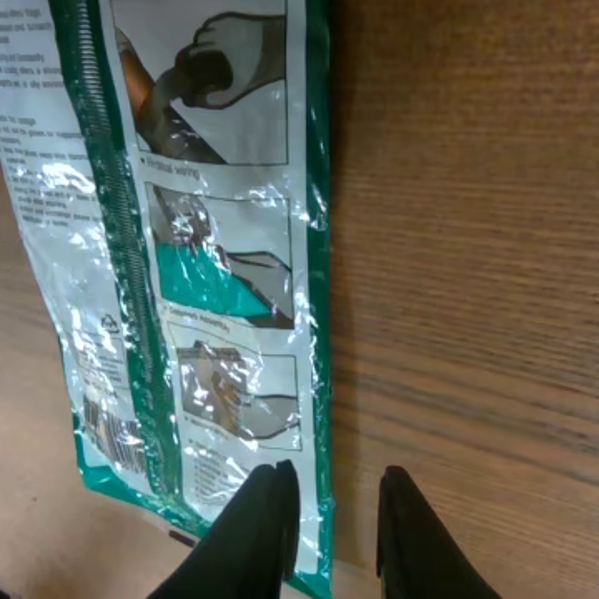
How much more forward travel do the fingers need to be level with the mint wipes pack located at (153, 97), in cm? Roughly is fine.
Around 8 centimetres forward.

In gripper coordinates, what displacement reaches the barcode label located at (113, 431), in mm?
The gripper should go 90 millimetres left, 75 millimetres down and 111 millimetres forward.

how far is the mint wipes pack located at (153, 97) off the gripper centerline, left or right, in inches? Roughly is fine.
2 inches left, roughly.

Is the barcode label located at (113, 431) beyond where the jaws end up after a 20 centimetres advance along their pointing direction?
nope

